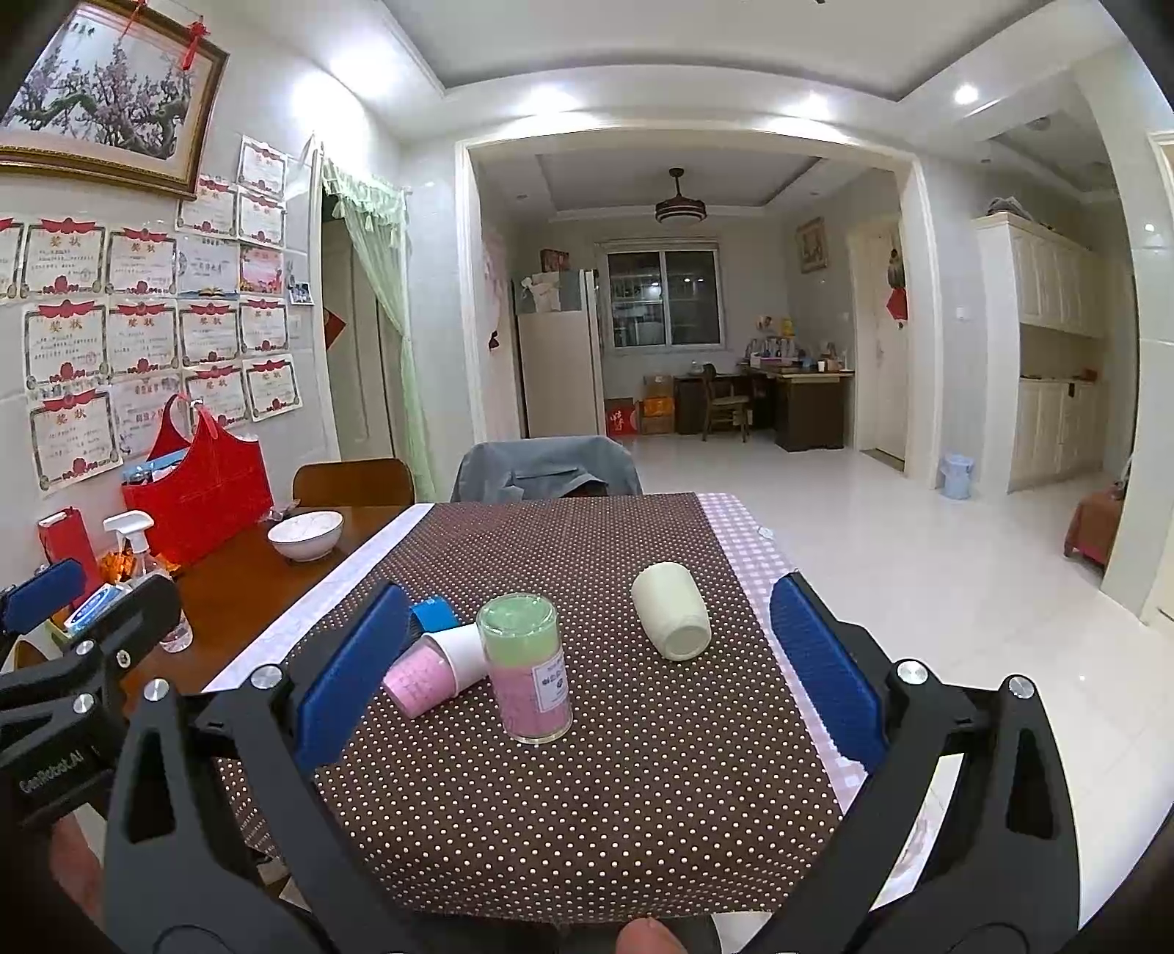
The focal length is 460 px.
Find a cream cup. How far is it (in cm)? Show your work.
Position in the image: (670, 610)
Edges: (641, 625), (703, 598)
Size in the image = √((703 − 641)² + (625 − 598)²) = 68 px
Physical size ≈ 7.3 cm
Depth = focal length × physical size ÷ size in the image = 460 × 7.3 ÷ 68 = 49.4 cm
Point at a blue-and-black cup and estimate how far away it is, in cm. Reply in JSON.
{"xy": [431, 613], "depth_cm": 47.3}
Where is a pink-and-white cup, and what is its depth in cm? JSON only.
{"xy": [437, 668], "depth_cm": 38.4}
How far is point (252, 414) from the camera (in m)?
1.18
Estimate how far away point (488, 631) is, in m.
0.33
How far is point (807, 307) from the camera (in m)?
4.49
